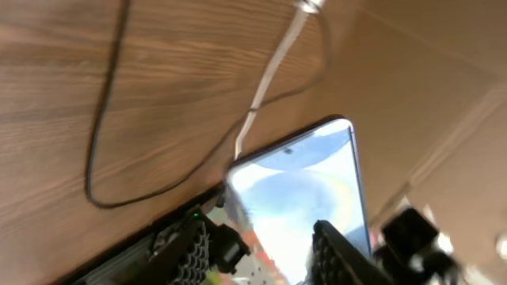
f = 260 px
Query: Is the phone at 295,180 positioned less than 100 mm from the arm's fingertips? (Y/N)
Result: Y.
